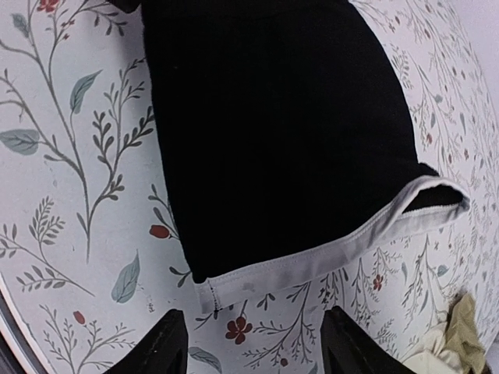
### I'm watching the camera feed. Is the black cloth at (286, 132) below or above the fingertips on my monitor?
above

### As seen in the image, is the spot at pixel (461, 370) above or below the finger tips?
below

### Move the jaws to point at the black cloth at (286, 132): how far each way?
right by 2 cm, then up by 5 cm

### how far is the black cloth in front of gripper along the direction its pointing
9 cm

